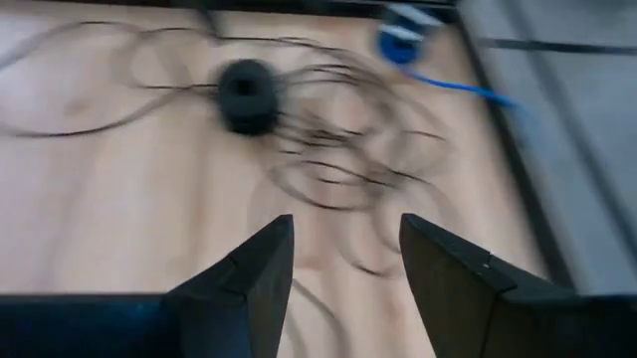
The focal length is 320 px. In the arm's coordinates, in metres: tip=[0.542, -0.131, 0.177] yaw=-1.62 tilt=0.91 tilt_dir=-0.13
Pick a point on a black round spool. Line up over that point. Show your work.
Black round spool: at (246, 94)
Spot straight below the gripper: (307, 309)
Error right in the image ≈ -0.067 m
Error up in the image ≈ 0.188 m
Image right, in the arm's axes = (cos(yaw), sin(yaw)) = (cos(-1.62), sin(-1.62)) = (-0.049, -0.999)
Image up, in the arm's axes = (-sin(yaw), cos(yaw)) = (0.999, -0.049)
Move = error right × image right + error up × image up = -0.067 × (-0.049, -0.999) + 0.188 × (0.999, -0.049) = (0.191, 0.058) m
Target = tip + move = (0.542, -0.131) + (0.191, 0.058) = (0.733, -0.073) m
Length of the move = √(0.191² + 0.058²) = 0.200 m
Lined up before the move (within 0.02 m)? 0.200 ≥ 0.02, so no
